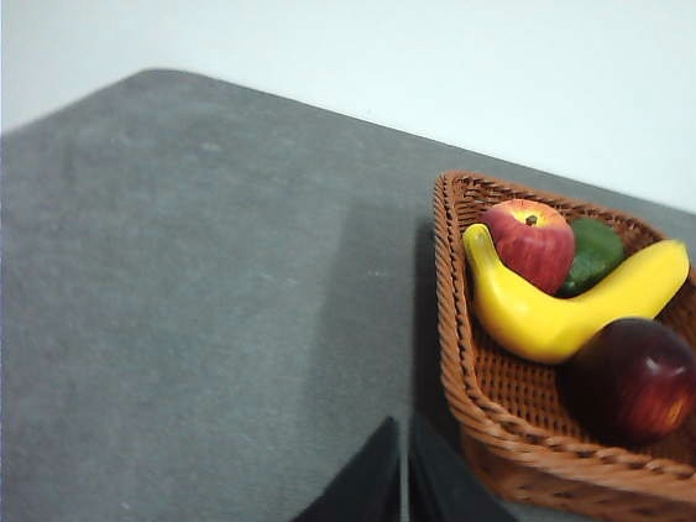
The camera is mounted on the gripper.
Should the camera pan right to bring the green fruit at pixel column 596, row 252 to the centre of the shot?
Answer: yes
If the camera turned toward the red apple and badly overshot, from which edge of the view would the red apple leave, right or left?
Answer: left
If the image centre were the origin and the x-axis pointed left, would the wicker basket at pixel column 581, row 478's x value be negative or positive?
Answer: negative
